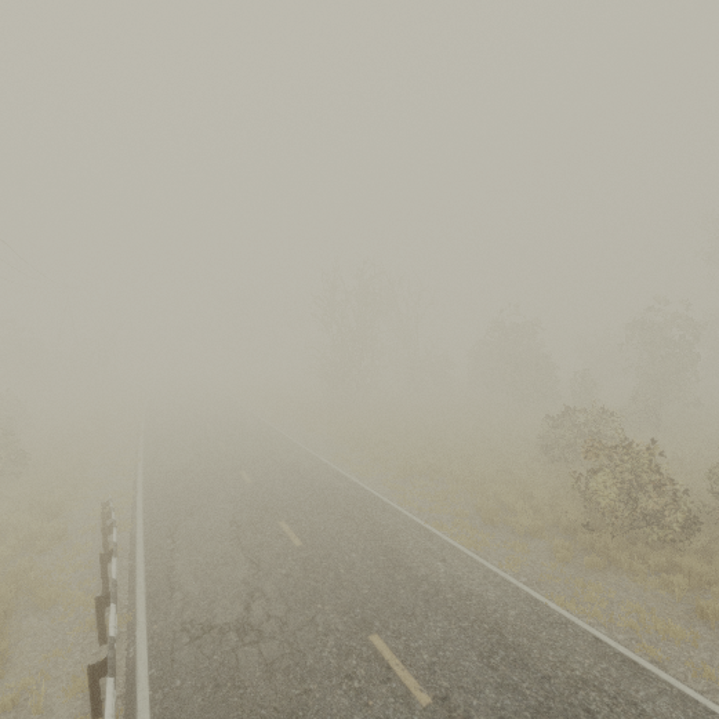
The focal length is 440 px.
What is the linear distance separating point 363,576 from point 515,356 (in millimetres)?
27561

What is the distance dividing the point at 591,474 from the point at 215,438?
63.7 ft

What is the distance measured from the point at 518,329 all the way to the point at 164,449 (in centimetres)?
2691

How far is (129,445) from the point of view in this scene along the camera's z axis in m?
25.0

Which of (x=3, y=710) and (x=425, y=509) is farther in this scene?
(x=425, y=509)

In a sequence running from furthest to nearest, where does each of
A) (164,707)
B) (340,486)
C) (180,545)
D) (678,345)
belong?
(678,345) → (340,486) → (180,545) → (164,707)

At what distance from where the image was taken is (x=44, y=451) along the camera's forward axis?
23276mm

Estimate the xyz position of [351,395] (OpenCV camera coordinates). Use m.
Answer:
(-0.48, 2.78, 32.47)

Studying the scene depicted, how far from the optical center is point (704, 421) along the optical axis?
23.7m

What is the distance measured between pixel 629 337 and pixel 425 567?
24237 mm

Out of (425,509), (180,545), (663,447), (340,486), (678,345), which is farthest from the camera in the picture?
(678,345)

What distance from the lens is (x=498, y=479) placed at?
16480mm

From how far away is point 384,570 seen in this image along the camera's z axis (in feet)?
32.8

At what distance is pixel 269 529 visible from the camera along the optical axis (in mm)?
12582

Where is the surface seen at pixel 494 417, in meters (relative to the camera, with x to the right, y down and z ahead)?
(9.02, 3.94, 28.40)

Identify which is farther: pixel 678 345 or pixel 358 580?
pixel 678 345

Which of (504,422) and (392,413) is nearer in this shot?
(504,422)

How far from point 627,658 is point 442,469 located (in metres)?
10.2

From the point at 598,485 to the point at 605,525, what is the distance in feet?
5.96

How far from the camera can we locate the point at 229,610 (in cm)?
891
